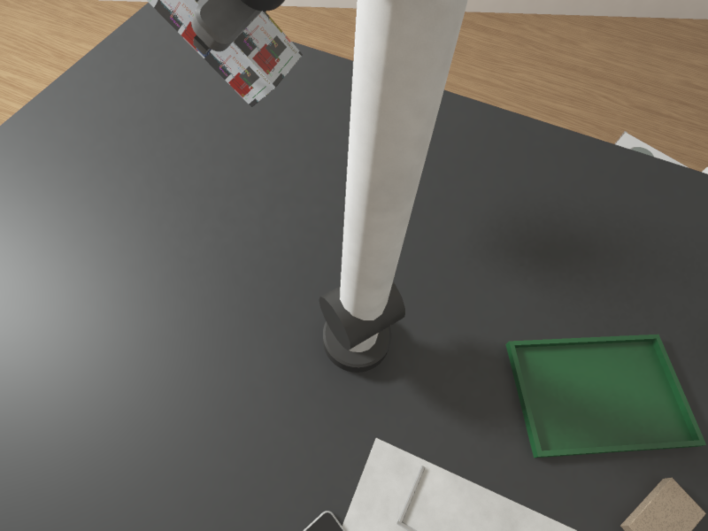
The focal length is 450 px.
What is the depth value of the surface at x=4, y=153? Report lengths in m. It's 0.942 m away.
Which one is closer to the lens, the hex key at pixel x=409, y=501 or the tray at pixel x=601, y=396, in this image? The hex key, it seems.
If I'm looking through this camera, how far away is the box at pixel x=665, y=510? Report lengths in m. Looks like 0.654 m.
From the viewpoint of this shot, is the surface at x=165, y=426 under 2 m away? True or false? true
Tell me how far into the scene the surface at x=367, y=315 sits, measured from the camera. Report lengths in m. Approximately 0.607 m.
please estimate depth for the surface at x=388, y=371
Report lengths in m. Roughly 0.756 m.
